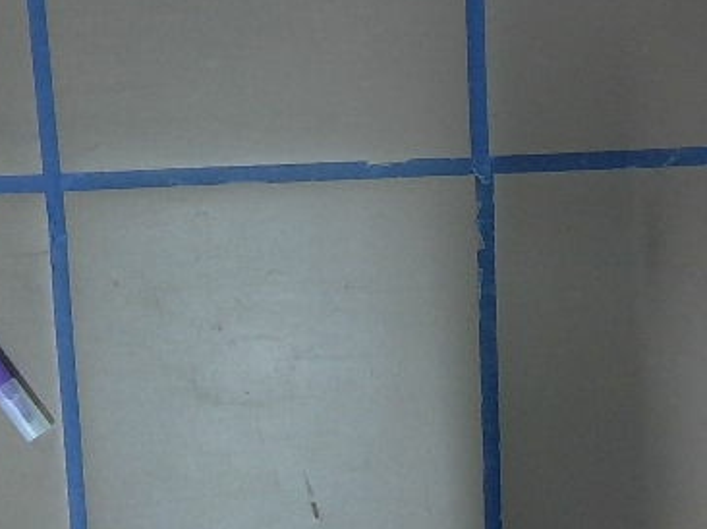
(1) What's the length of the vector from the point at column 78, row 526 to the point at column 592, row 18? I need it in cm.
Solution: Around 41.2cm, point to point.
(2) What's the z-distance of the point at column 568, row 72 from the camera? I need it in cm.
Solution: It's roughly 48.4cm from the lens.
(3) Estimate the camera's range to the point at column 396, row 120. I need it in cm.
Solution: About 49.3cm from the camera.
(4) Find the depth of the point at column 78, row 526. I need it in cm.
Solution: 53.3cm.
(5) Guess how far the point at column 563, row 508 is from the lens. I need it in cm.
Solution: Roughly 51.4cm.
